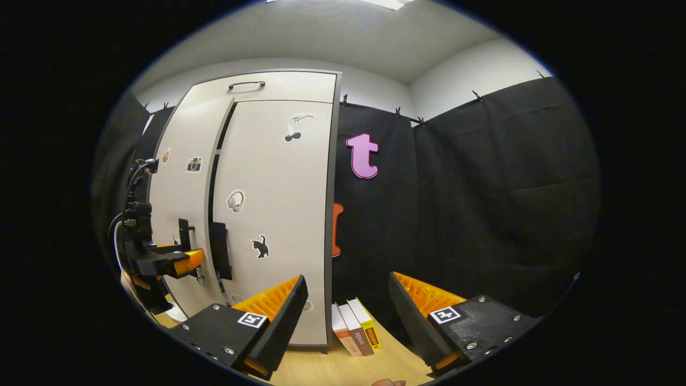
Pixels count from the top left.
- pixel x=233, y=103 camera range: 0.301 meters
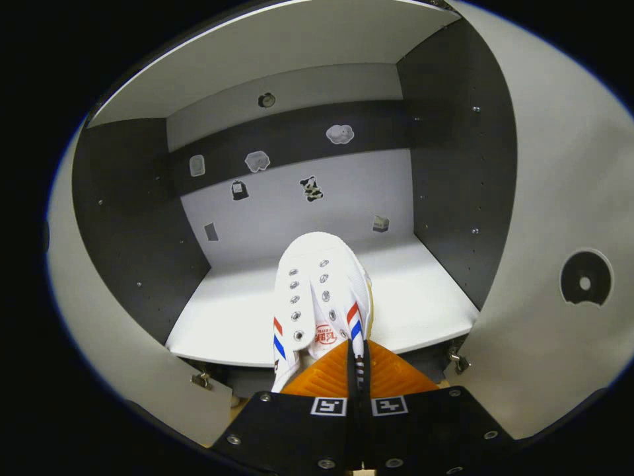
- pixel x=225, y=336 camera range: 0.448 meters
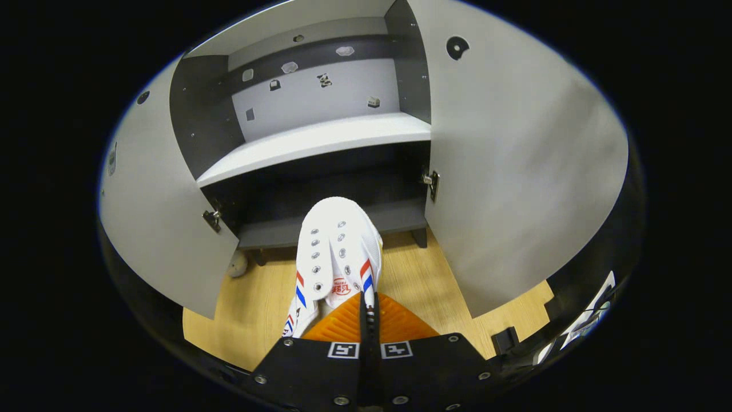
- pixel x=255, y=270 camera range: 0.465 meters
